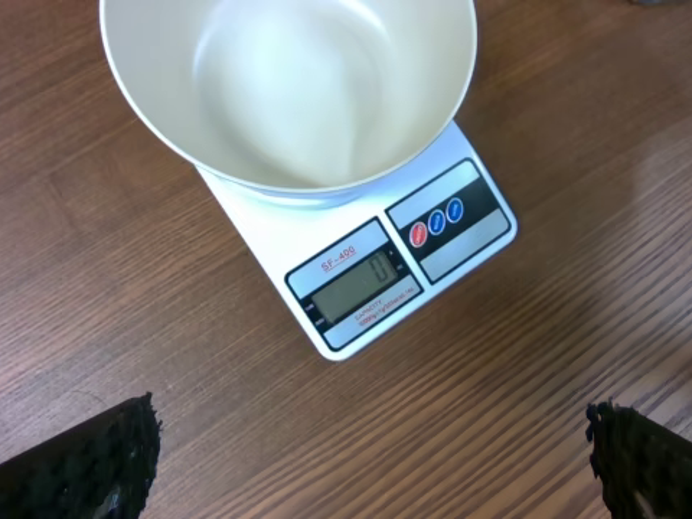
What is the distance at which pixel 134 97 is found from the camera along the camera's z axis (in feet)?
0.661

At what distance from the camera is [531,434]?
29.6cm

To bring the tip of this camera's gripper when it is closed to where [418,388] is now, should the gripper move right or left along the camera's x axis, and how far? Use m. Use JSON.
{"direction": "right", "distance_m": 0.040}

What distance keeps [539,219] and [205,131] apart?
0.222 m

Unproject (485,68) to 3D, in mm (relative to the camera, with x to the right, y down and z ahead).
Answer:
(100, -137, 328)

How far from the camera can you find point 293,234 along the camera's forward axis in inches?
10.94

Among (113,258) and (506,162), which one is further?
(506,162)

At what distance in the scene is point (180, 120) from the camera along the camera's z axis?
234 millimetres

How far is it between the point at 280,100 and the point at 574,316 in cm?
23.7

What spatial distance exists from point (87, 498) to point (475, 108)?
1.030ft

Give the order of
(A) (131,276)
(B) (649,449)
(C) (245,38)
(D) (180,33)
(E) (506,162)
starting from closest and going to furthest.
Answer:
(B) (649,449) → (D) (180,33) → (C) (245,38) → (A) (131,276) → (E) (506,162)

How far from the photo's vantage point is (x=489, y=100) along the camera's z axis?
32.5 centimetres

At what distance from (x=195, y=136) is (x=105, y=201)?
3.72 inches

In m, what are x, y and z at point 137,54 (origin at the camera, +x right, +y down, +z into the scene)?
(-0.093, -0.092, 0.217)

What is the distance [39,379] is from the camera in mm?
281

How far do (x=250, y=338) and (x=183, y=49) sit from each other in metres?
0.165

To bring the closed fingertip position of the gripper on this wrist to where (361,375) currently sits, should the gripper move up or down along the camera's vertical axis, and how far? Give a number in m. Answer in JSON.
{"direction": "down", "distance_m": 0.039}

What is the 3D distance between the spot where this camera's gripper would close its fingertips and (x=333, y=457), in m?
0.211

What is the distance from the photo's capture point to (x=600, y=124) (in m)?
0.329

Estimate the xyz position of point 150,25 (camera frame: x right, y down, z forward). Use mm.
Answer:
(-91, -110, 227)

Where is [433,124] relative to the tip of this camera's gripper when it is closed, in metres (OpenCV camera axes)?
(0.034, -0.098, 0.124)

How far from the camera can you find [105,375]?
0.284 meters

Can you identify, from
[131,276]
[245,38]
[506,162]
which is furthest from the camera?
[506,162]

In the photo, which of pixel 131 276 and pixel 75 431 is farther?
pixel 131 276

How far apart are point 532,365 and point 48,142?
0.337 m

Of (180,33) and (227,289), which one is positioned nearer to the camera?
(180,33)

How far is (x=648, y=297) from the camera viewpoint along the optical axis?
314 millimetres
